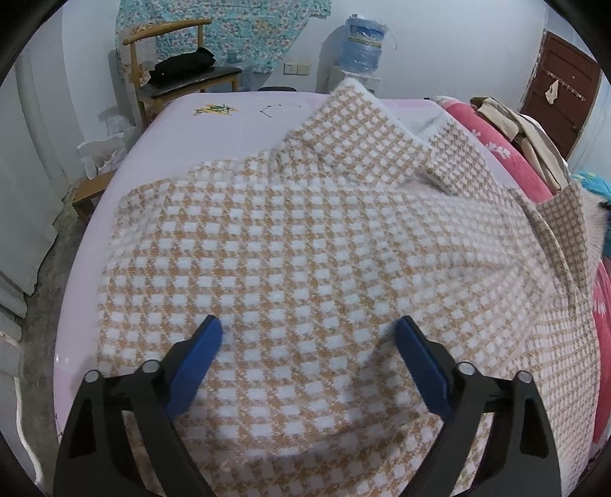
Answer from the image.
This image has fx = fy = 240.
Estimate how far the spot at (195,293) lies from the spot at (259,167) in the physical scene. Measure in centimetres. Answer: approx. 11.0 centimetres
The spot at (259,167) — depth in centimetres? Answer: approx. 17.3 centimetres
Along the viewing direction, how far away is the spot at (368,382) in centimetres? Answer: approx. 9.0 centimetres
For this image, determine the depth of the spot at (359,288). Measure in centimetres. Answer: approx. 11.0 centimetres
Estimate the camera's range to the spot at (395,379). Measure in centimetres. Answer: approx. 9.1 centimetres
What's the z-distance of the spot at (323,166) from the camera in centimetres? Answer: approx. 18.0 centimetres
